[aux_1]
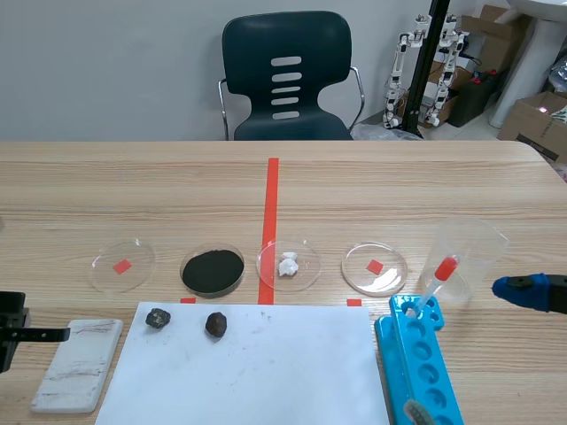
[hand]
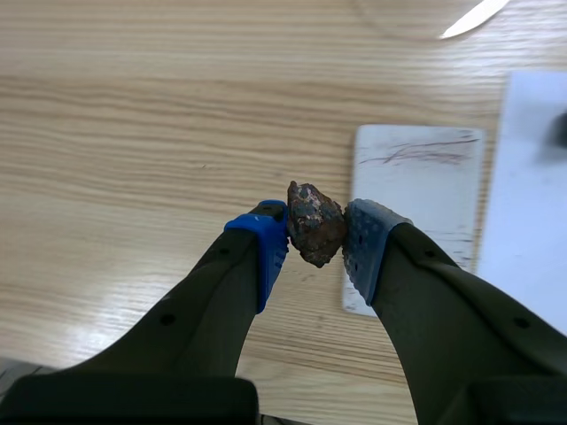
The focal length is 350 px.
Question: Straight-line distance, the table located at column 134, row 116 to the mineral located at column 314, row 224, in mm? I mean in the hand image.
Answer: 153

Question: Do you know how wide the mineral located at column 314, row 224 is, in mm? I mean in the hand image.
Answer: 22

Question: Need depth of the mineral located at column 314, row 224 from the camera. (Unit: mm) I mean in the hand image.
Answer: 125

